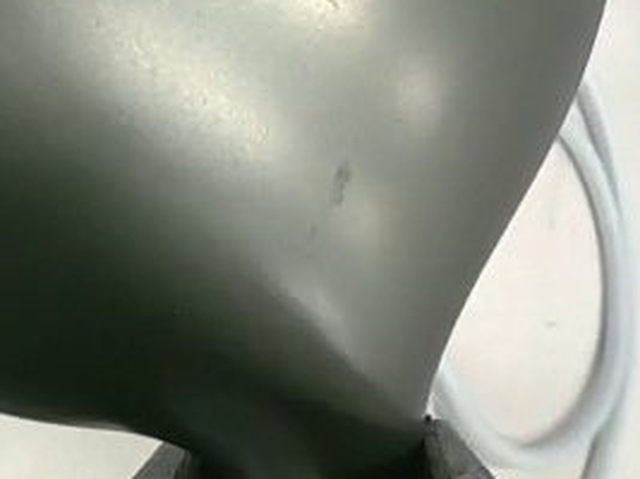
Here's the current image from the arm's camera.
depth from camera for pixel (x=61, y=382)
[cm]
9.7 centimeters.
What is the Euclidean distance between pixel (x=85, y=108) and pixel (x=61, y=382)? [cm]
3.0 centimeters
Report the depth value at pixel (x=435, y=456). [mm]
119 millimeters or so.
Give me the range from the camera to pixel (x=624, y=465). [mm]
Depth: 627 millimeters.
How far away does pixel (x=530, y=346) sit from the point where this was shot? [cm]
The camera is 56.4 centimeters from pixel (x=530, y=346).
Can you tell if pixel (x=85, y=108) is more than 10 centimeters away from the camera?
no
